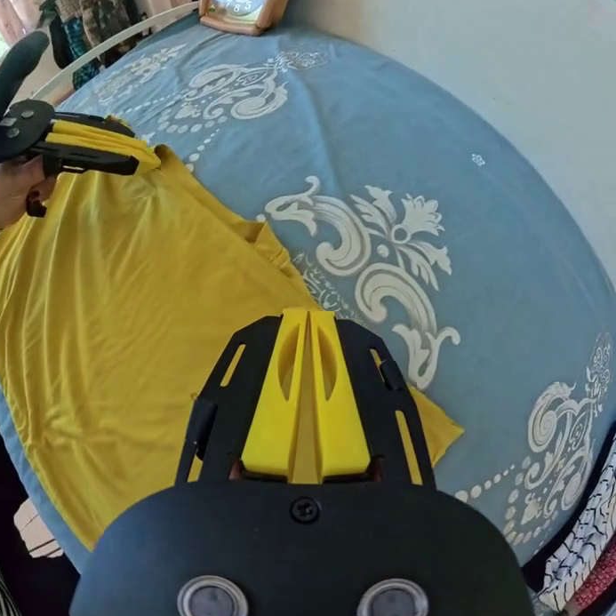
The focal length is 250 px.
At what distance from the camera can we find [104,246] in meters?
0.284

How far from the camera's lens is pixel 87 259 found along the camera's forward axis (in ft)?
0.917

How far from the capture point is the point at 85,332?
0.843 feet

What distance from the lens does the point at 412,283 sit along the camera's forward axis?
275 mm

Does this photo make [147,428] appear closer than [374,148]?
Yes

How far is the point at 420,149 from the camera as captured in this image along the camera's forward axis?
0.317 meters

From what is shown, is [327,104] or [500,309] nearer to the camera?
[500,309]

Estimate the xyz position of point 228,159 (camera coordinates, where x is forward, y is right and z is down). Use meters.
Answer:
(0.321, -0.116, -0.220)

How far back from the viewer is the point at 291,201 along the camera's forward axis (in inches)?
11.84

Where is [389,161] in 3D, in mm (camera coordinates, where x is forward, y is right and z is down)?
(312, 117, -211)

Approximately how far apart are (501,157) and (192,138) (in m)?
0.539

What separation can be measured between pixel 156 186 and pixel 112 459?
0.382 m

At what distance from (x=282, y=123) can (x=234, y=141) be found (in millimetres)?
82

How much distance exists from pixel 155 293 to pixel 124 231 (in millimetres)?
121

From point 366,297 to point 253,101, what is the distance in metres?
0.399

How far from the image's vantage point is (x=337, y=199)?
0.299 meters

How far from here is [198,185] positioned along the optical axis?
30.1cm

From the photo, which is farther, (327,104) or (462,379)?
(327,104)

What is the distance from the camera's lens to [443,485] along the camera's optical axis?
0.708ft

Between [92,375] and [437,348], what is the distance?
0.435 meters

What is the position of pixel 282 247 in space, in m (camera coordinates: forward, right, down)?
(0.276, -0.029, -0.069)
